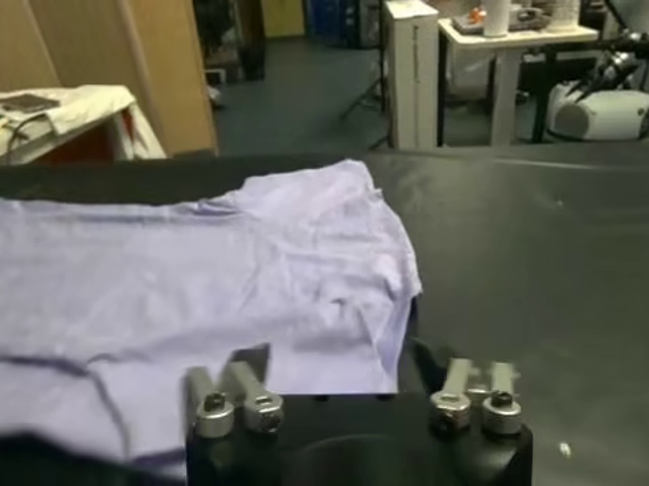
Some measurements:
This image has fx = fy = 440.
The camera is separated from the spot at (x=320, y=196) by 50.4 cm.
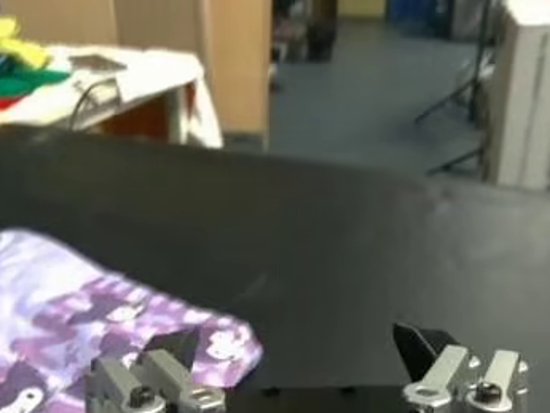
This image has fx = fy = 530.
The camera is separated from the spot at (x=472, y=335) by 37.6 cm.
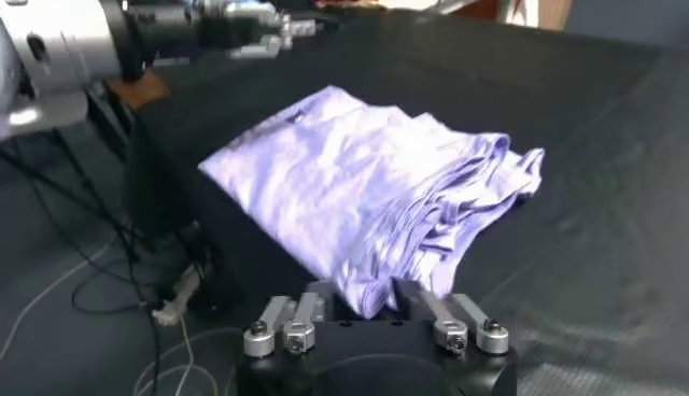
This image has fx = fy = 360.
The camera is separated from the spot at (x=107, y=299) by 131.9 cm.
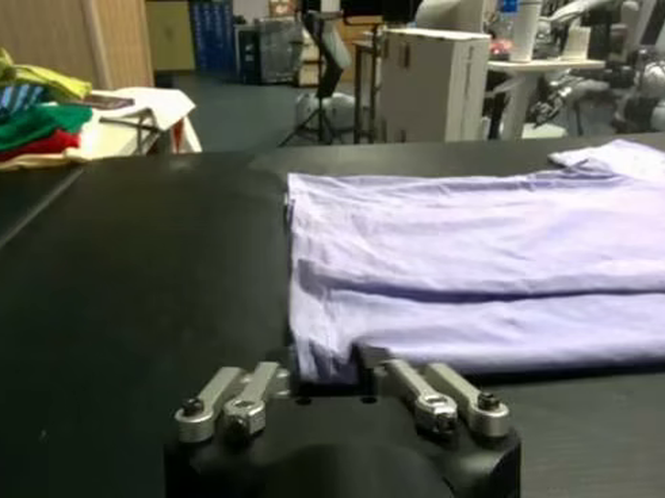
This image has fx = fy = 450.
The camera is separated from the spot at (x=343, y=127) by 375.2 cm.
